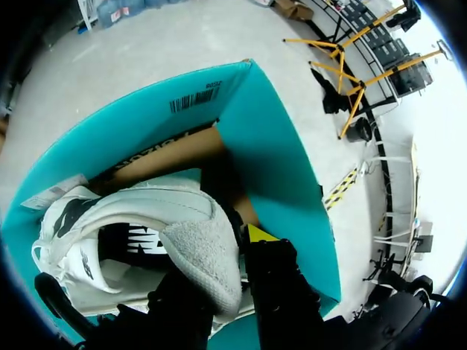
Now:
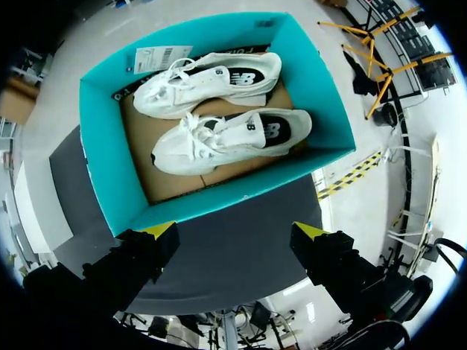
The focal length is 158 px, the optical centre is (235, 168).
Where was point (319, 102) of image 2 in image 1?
[301, 245]
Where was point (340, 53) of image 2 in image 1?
[308, 72]
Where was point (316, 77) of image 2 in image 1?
[302, 221]
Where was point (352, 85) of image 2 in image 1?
[322, 104]
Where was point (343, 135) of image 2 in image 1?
[328, 286]
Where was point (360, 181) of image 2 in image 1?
[339, 204]
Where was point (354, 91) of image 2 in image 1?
[325, 111]
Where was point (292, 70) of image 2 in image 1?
[257, 180]
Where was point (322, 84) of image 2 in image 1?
[311, 234]
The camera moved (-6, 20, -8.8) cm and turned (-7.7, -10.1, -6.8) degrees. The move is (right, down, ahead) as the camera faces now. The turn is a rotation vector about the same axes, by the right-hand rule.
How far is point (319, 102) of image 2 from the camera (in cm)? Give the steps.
Same point in image 1: (301, 245)
Lens distortion: too large to triangulate
Depth by eye ≈ 24.1 cm
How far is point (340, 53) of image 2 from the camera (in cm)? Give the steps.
Same point in image 1: (308, 72)
Lens distortion: too large to triangulate
Depth by eye ≈ 113.8 cm
